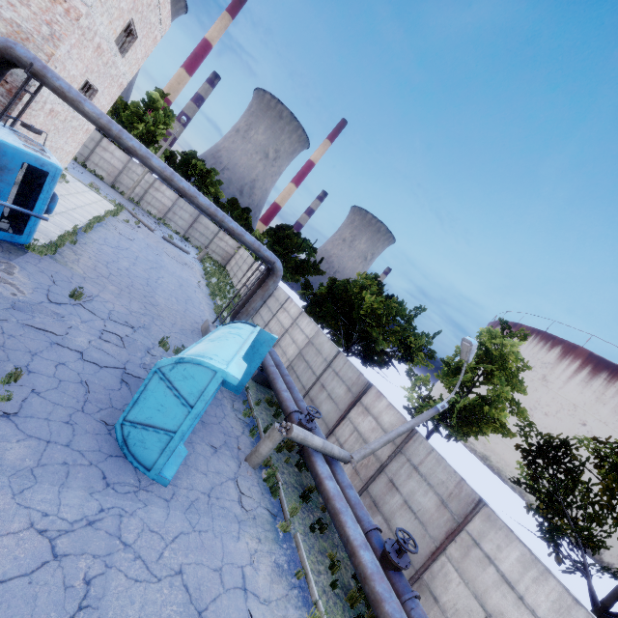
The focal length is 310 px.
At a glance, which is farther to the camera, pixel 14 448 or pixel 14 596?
pixel 14 448

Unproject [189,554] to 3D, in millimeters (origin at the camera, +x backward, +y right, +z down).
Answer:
(-5754, -2221, 4576)

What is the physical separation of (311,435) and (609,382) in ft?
244

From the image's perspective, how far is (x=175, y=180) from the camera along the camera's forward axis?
39.6 ft

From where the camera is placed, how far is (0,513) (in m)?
4.38

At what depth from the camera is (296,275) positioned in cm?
3438

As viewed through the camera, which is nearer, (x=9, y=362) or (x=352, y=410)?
(x=9, y=362)

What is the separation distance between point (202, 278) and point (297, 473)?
19746 mm

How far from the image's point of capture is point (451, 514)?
9.08 m

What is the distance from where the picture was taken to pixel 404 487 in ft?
34.1

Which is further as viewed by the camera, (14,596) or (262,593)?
(262,593)

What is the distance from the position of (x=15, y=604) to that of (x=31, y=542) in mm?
750

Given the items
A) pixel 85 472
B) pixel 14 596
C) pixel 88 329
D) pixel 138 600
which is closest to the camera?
pixel 14 596

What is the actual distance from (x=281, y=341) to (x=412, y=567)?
13.9 m

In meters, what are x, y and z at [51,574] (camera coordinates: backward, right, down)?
(-4.22, -3.51, 3.62)

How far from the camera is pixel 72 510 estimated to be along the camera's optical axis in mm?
5039

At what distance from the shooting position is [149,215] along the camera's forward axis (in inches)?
1359

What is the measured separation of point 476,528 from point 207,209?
46.5ft

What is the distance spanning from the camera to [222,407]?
11.0 metres

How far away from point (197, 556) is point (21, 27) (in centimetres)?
1704

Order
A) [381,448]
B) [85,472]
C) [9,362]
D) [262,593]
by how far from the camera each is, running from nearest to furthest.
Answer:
[85,472]
[262,593]
[9,362]
[381,448]

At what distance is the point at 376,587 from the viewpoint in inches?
266

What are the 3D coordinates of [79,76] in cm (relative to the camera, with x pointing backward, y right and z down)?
(-1388, -1030, -1043)
